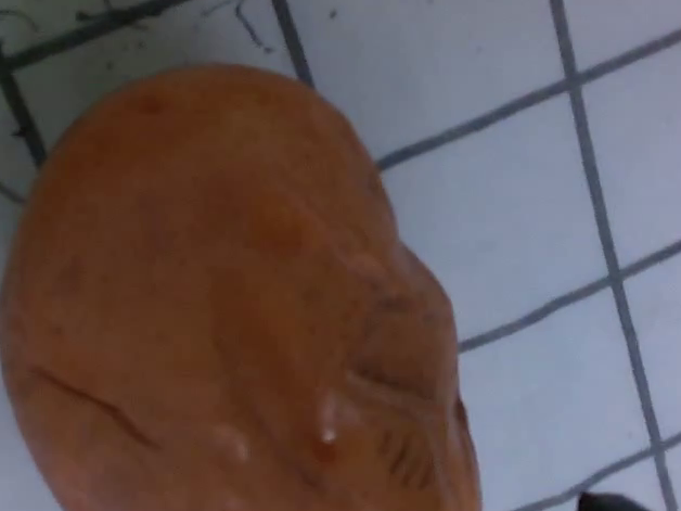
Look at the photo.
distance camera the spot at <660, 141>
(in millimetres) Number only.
202
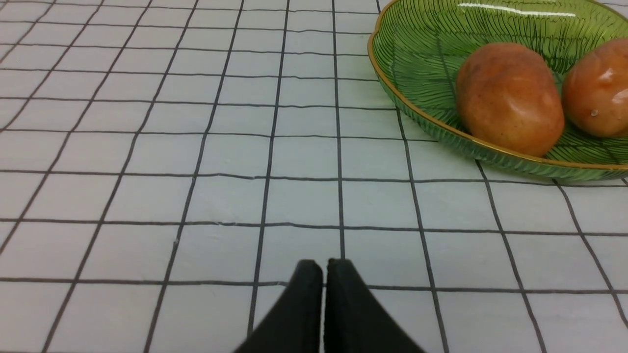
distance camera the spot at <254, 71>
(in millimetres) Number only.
370
